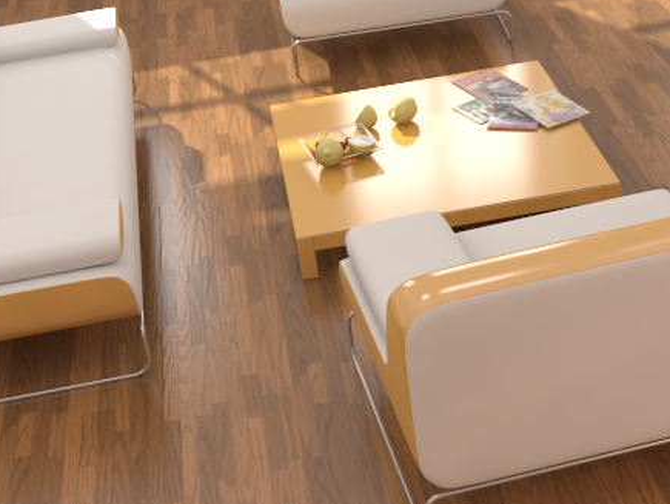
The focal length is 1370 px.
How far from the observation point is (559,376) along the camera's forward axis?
9.61 feet

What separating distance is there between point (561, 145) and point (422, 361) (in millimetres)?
1753

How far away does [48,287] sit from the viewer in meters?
3.67

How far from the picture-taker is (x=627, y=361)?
2946 millimetres

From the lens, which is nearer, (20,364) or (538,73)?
(20,364)

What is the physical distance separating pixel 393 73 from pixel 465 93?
675mm

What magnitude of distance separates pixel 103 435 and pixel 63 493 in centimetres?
23

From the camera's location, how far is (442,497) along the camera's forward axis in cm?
303

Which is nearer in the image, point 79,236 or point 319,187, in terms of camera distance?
point 79,236

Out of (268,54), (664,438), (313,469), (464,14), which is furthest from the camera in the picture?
(268,54)

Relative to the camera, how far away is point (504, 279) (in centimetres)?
282

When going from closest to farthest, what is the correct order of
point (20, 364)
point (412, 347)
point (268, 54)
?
point (412, 347) → point (20, 364) → point (268, 54)

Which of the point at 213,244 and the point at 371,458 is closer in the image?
the point at 371,458

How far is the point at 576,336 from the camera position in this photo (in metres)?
2.89

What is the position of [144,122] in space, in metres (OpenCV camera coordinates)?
(-0.75, -0.51, 5.36)

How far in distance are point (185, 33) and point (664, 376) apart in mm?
3678

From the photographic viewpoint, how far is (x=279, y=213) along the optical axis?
457cm

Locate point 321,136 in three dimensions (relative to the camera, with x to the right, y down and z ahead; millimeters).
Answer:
(-47, -390, 4600)

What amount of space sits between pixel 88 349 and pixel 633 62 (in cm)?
246

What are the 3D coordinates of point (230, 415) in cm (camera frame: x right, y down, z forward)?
(-28, 43, 365)

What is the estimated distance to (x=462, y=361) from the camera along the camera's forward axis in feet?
9.37

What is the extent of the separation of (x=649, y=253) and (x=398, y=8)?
2.78 m

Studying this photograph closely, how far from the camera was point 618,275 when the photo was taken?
2835mm
